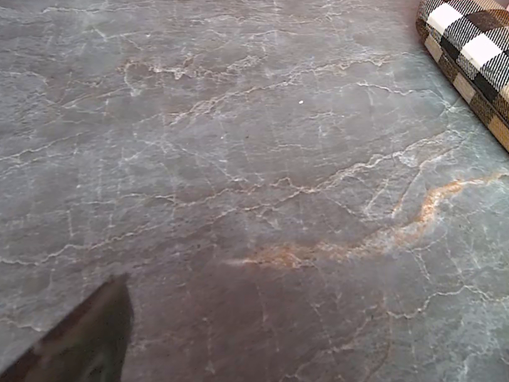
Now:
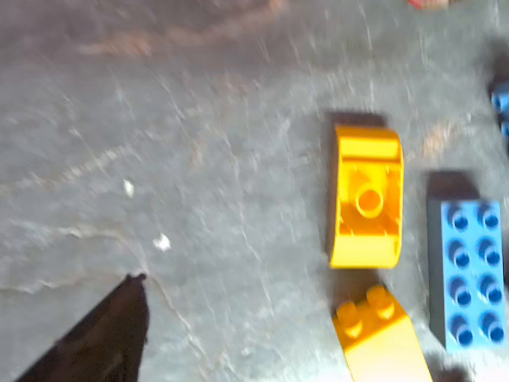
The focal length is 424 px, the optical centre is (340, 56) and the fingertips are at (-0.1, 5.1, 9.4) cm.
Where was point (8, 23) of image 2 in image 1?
[161, 231]
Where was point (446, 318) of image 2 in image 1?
out of view
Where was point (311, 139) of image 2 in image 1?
out of view
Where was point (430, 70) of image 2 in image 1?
out of view
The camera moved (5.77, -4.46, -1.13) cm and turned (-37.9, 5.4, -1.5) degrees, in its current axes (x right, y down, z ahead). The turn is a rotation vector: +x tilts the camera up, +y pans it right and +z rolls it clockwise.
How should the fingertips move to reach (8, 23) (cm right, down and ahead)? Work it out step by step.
Match in image 1: (161, 231)
Lens distortion: small
Without the rotation = (161, 231) rotated by (37.9, -5.4, 1.5) degrees = (118, -66)
Parallax in x = 118 − 8 = 110 px
Pixels from centre = 118 − 340 = -222 px
Depth = (focal length × move right − pixels from centre × move ahead) / parallax = (424 × 5.77 − (-222) × (-1.13)) / 110 = (2446.48 − 250.86) / 110 = 2195.62 / 110 = 20.0 cm
Right of the camera = (x − centre x) × depth / focal length = (8 − 340) × 20.0 / 424 = -15.7 cm
Down from the camera = (y − centre y) × depth / focal length = (23 − 56) × 20.0 / 424 = -1.6 cm
From the fingertips = (right, down, depth) − fingertips = (-15.7, -1.6, 20.0) − (-0.1, 5.1, 9.4) = (-15.6, -6.7, 10.6) cm
Is that point where the fingertips would close? no
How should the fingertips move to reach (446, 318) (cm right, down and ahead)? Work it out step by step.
Match in image 1: out of view, so can't triangulate
Estimated depth ≈ 20.4 cm
Right of the camera ≈ 5.1 cm
Down from the camera ≈ 11.8 cm
From the fingertips = (right, down, depth) − fingertips = (5.1, 11.8, 20.4) − (-0.1, 5.1, 9.4) = (5.2, 6.7, 11.0) cm
Is that point where the fingertips would close? no
